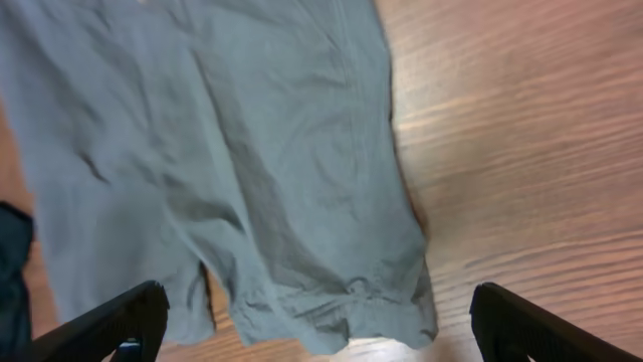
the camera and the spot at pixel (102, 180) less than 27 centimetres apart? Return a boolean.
false
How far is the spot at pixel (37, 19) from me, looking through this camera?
41.5 centimetres
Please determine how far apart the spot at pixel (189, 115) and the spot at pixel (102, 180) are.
17.0 centimetres
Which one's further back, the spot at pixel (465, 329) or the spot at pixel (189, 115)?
the spot at pixel (189, 115)
